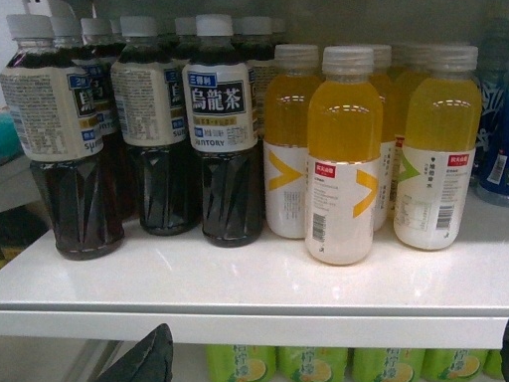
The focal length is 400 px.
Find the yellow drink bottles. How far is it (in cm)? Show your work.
Pixel: (343, 156)
Endpoints: (341, 265), (347, 46)
Size in the image = √((347 - 341)² + (265 - 46)²) = 219 px
Physical size ≈ 18.4 cm
Depth = focal length × physical size / size in the image = 400 × 18.4 / 219 = 33.6 cm
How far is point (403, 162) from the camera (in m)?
0.373
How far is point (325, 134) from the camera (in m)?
0.320
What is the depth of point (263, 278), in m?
0.360
